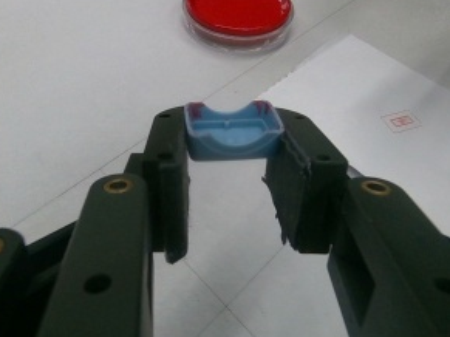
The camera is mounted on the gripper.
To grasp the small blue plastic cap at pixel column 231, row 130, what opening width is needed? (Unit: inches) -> roughly 0.5 inches
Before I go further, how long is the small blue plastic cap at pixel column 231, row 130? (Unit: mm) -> It's about 24 millimetres long.
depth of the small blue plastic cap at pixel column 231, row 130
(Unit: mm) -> Estimated at 83 millimetres.
